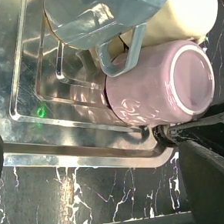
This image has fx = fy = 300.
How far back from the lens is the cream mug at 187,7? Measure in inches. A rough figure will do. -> 12 in
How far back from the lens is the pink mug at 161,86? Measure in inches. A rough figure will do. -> 11 in
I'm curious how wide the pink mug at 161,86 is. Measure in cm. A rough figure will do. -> 8 cm
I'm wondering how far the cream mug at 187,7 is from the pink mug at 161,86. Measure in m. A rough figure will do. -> 0.09 m
